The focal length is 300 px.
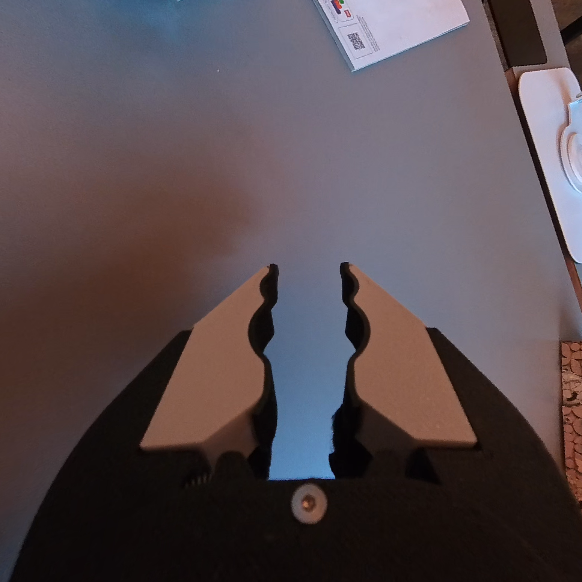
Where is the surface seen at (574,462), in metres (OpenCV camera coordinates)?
(0.273, 0.165, 0.268)

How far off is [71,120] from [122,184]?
0.032 metres

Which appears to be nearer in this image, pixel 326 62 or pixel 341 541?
pixel 341 541

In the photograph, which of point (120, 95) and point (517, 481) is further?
point (120, 95)

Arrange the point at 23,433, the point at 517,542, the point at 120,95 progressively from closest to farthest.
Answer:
the point at 517,542 → the point at 23,433 → the point at 120,95

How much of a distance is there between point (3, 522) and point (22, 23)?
0.657 ft

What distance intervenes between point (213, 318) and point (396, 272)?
0.154 metres

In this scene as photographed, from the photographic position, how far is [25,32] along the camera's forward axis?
5.49 inches

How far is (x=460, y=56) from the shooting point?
272mm

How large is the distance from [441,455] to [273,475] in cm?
13.0

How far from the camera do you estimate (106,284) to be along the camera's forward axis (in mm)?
142

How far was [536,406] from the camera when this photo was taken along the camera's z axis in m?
0.268

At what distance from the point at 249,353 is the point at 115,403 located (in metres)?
0.033

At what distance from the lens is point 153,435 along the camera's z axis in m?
0.067

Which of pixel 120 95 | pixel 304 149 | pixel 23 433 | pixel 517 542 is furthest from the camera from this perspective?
pixel 304 149

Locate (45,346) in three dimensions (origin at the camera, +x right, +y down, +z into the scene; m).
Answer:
(-0.099, 0.022, 0.131)

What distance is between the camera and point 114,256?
144 millimetres

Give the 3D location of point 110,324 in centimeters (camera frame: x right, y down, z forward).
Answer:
(-7.9, 1.5, 14.1)

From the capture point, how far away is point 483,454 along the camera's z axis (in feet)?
0.189

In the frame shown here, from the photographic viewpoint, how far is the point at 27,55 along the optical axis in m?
0.139

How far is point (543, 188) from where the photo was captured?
0.322 metres

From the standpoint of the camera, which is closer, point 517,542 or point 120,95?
point 517,542
